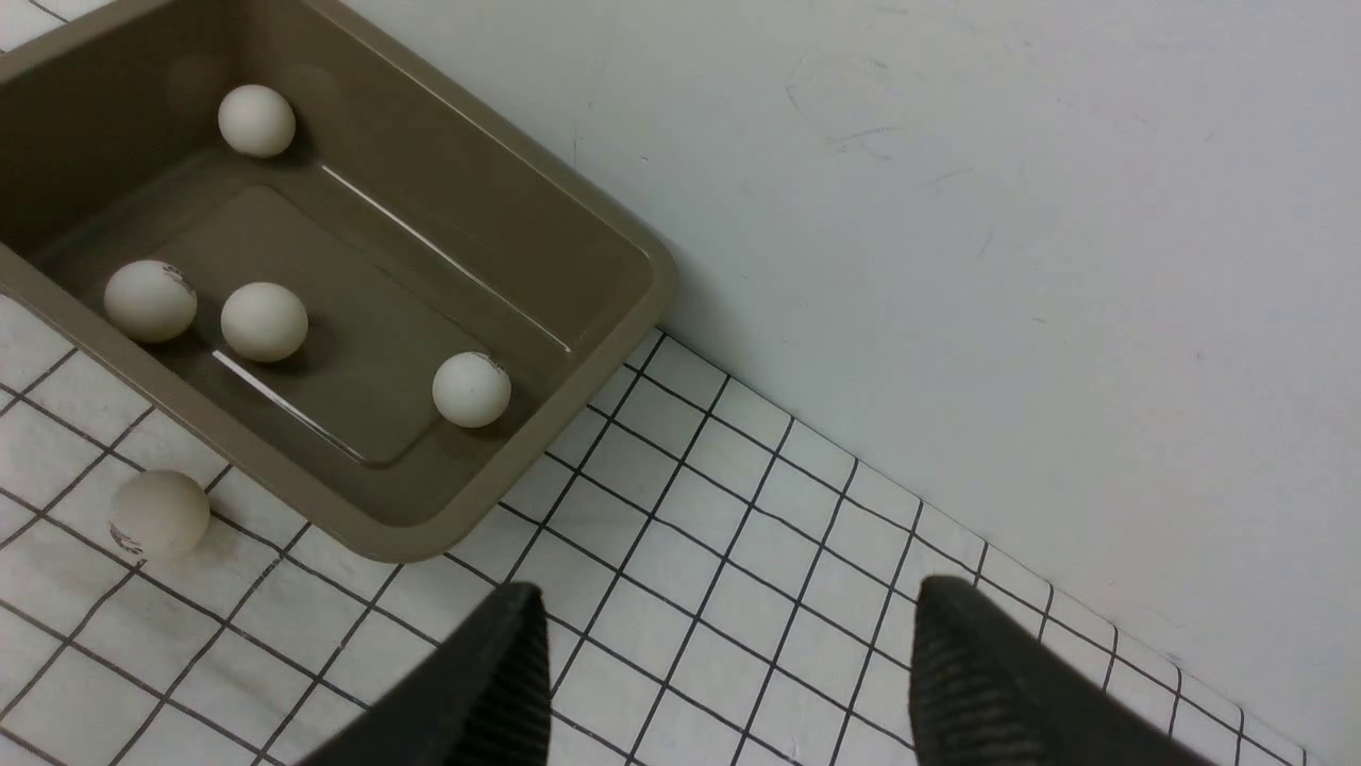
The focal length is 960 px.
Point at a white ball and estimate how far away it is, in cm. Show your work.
Position in the image: (470, 389)
Edge pixels: (441, 365), (499, 415)
Size in pixels = √((499 - 441)² + (415 - 365)²) = 77 px
Actual size ≈ 3.9 cm
Distance from the camera = focal length × actual size / size in pixels = 960 × 3.9 / 77 = 48.6 cm
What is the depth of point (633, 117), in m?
0.496
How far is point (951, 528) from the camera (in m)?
0.593
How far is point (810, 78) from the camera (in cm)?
43.4
